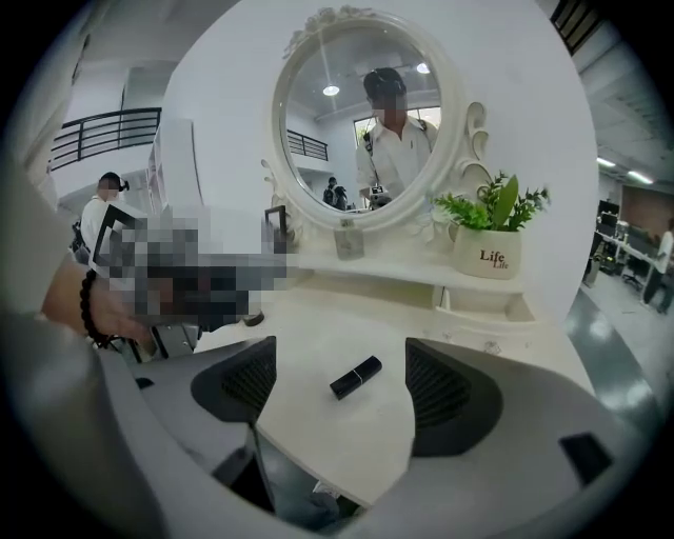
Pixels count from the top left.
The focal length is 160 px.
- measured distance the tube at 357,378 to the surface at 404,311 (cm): 17.8
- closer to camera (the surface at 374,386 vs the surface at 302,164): surface at 374,386
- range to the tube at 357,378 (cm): 18.7
